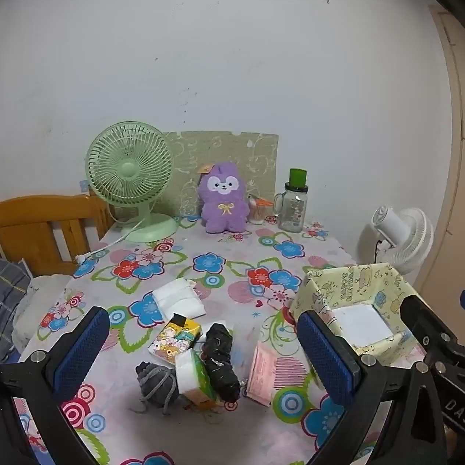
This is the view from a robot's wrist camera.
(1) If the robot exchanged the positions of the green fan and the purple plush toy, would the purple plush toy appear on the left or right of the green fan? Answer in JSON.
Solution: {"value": "left"}
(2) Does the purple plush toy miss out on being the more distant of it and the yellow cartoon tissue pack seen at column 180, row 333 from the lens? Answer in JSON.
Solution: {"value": "no"}
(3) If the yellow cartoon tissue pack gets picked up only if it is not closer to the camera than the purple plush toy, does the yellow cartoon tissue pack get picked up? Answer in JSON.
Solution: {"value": "no"}
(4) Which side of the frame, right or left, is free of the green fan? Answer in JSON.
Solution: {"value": "right"}
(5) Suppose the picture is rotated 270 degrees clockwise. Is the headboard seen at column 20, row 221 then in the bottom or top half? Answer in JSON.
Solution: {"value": "bottom"}
